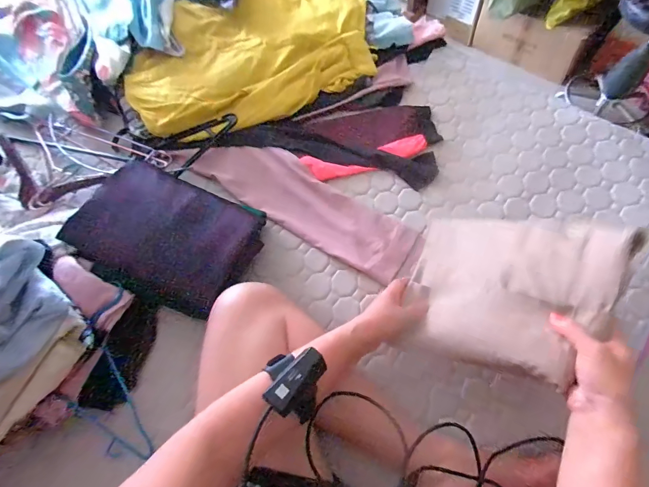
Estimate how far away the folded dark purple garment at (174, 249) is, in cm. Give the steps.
Opposite edges: (95, 191), (243, 277)
Physical size ≈ 30.7 cm
Apparent size = √((243 − 95)² + (277 − 191)²) = 171 px
Focal length ≈ 350 px
Distance from the camera = focal length × physical size / apparent size = 350 × 30.7 / 171 = 62.8 cm
